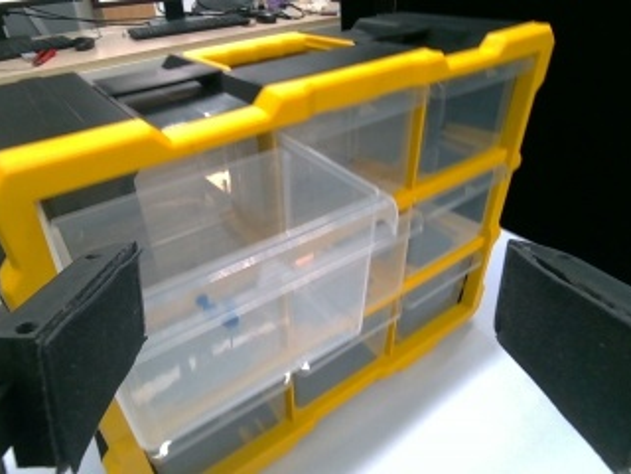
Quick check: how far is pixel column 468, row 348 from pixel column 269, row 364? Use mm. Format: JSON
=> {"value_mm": 351}
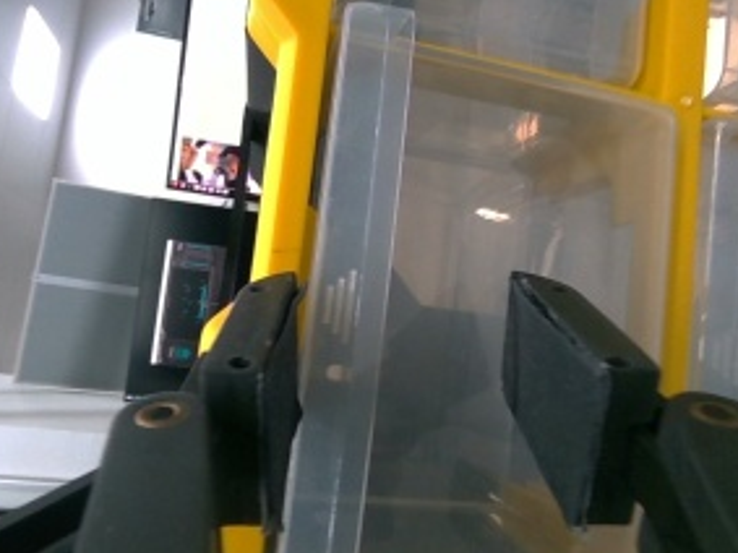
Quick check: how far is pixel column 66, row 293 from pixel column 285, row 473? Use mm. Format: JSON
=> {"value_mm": 1806}
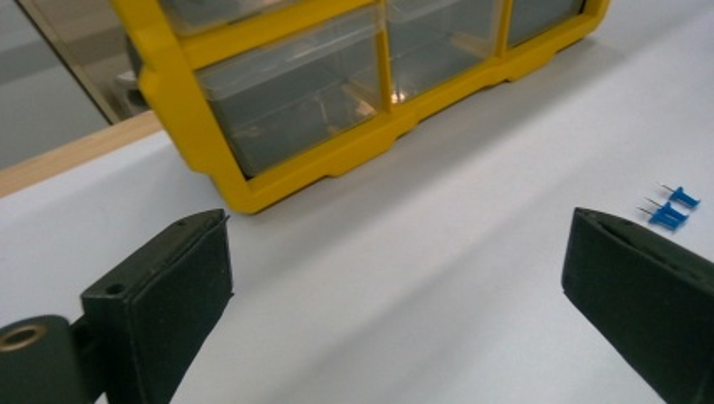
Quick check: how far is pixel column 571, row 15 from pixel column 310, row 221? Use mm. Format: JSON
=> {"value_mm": 321}
